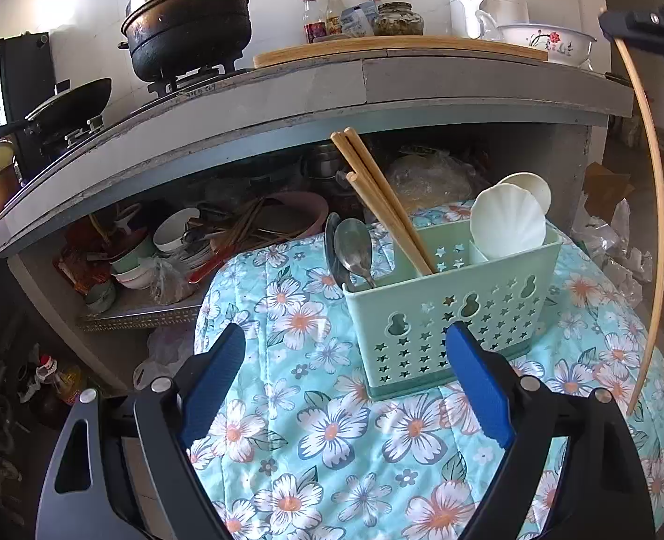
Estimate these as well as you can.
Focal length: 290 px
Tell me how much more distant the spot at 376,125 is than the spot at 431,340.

5.1 inches

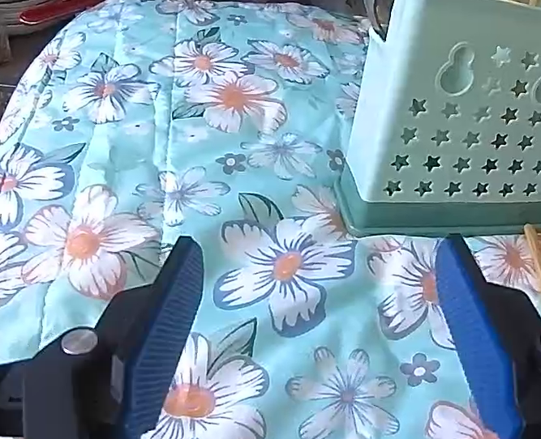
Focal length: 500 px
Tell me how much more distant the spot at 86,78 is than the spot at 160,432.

6.1 inches

